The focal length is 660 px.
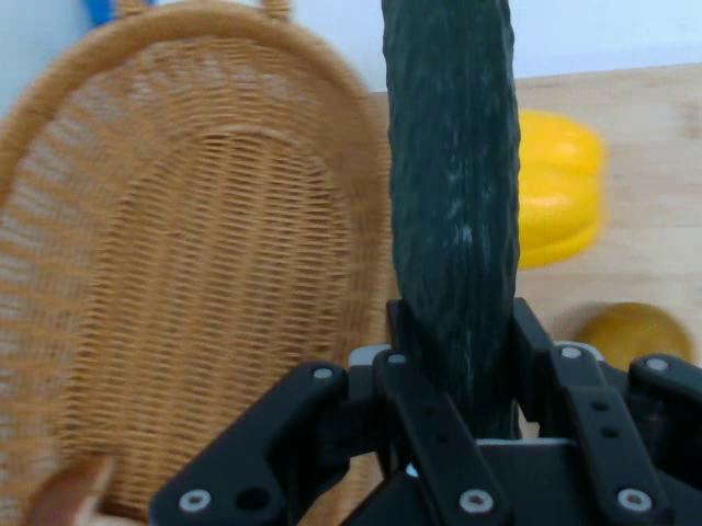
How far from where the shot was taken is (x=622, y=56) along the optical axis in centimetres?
38.4

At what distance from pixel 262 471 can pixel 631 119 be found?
335mm

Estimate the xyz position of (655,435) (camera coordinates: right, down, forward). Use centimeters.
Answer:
(6.5, 3.7, 14.3)

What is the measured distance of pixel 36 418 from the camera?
0.406 m

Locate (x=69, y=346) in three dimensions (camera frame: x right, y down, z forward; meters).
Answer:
(-0.174, 0.052, 0.413)

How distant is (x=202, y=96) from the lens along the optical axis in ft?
1.372

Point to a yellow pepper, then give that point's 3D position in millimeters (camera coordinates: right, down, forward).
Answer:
(557,186), at (99, -36, 319)

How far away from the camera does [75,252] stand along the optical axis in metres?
0.421

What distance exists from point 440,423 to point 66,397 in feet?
1.167

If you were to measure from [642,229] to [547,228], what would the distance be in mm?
75

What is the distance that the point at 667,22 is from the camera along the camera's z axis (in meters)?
0.382

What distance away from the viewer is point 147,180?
0.428 metres

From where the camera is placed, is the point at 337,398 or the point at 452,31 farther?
the point at 452,31

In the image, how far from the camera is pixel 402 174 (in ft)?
0.567

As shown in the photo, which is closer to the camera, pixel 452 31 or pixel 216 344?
pixel 452 31

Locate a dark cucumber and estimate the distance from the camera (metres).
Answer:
(452, 197), 0.164 metres

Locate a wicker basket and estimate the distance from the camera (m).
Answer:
(187, 285), 0.411 m

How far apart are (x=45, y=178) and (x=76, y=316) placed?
0.287 ft

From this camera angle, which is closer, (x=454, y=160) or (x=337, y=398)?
(x=337, y=398)

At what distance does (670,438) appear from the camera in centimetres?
14.1
